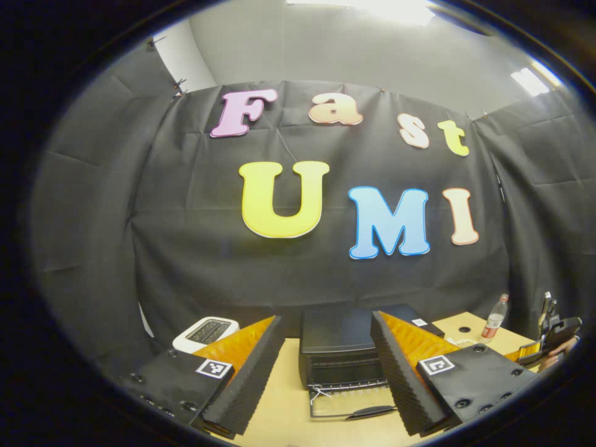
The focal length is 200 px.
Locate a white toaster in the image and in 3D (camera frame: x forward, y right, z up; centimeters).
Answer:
(205,333), at (43.3, -27.5, -34.5)

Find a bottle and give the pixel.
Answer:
[495, 318]

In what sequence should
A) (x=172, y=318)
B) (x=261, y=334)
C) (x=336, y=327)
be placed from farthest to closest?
(x=172, y=318), (x=336, y=327), (x=261, y=334)

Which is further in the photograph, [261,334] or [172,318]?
[172,318]

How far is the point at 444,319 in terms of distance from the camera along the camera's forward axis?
0.604 meters

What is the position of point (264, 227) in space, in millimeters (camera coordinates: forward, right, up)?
(724, -125, -16)

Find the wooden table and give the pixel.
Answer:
(287, 403)

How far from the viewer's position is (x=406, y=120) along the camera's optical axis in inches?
30.38

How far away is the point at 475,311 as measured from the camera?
2.008 feet

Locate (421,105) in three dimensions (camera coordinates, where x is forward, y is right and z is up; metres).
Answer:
(0.775, 0.672, 0.790)

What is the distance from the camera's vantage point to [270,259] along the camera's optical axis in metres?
0.712

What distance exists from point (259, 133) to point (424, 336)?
0.892 meters

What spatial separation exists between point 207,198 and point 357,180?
603 mm

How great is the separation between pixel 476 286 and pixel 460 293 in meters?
0.124

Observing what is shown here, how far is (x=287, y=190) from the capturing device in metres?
0.754

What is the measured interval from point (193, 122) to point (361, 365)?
1.281 meters

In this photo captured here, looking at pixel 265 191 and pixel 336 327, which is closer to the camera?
pixel 336 327

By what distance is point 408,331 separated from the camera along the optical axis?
9.6 centimetres

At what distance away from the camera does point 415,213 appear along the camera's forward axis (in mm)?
723

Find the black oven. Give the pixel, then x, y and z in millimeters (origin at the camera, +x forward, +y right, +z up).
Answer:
(338, 351), at (326, 75, -304)

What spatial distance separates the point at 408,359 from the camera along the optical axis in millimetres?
64
